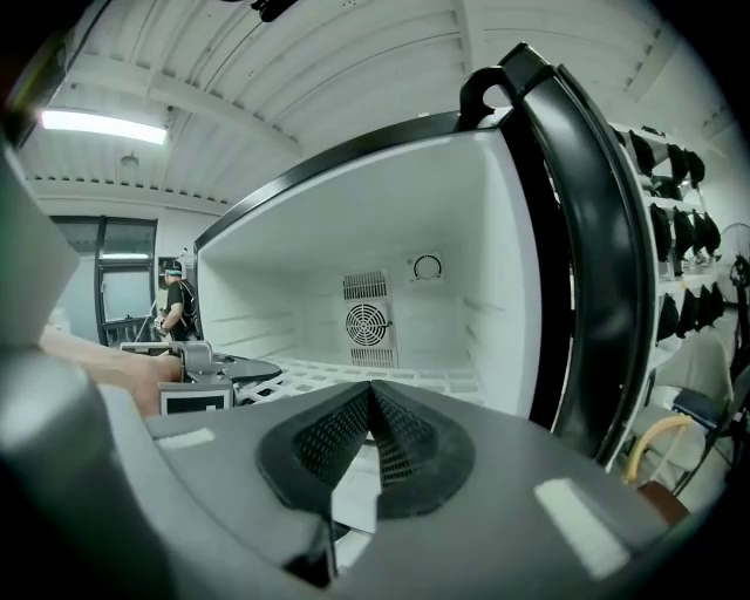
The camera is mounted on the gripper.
[request] Before I pick it up, is the round fan at pixel (x=366, y=321) wider than 5 centimeters?
A. No
B. Yes
[reply] B
[request] Can you tell how far the round fan at pixel (x=366, y=321) is from the camera?
A. 36.8 centimeters
B. 75.5 centimeters
C. 154.8 centimeters
[reply] A
